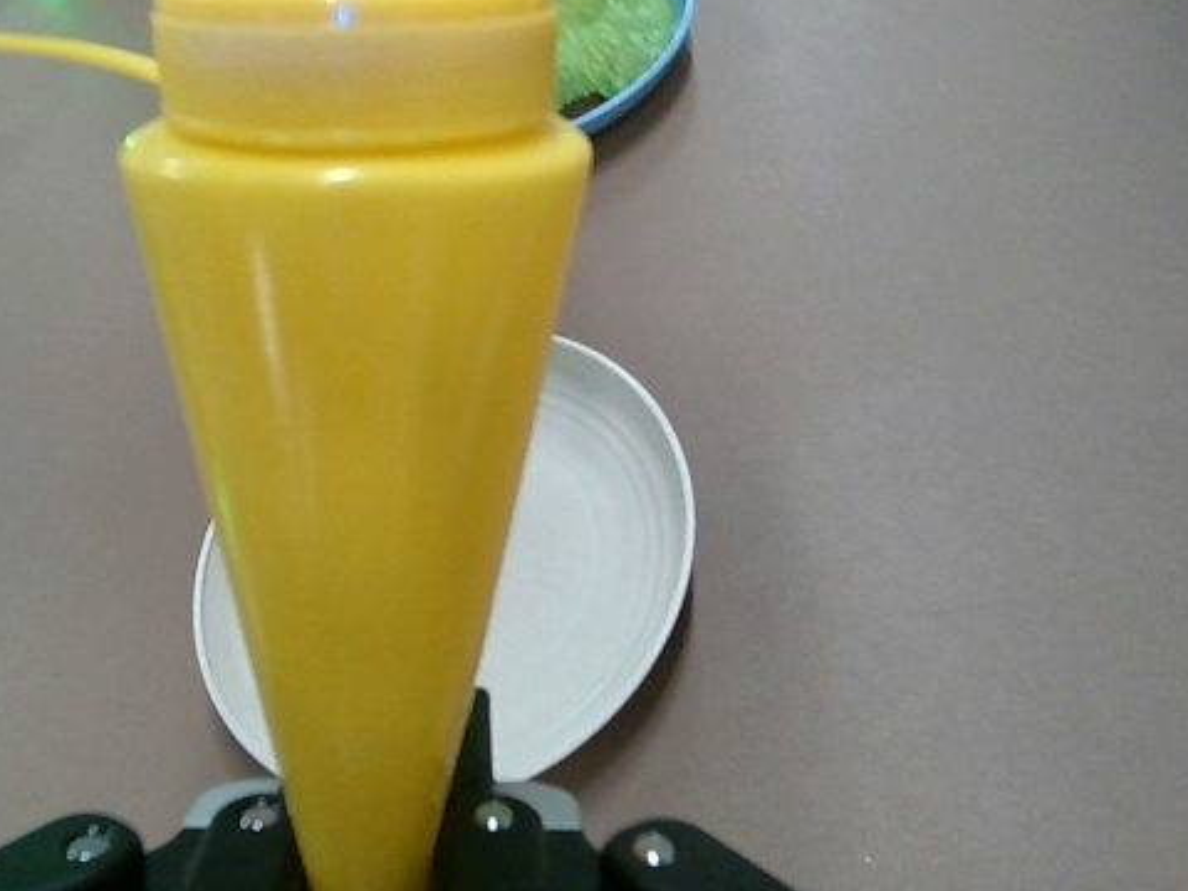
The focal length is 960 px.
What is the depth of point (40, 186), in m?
0.649
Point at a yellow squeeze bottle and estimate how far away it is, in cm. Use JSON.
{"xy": [355, 174], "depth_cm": 6.6}
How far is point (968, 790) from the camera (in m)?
0.280
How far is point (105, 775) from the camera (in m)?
0.374
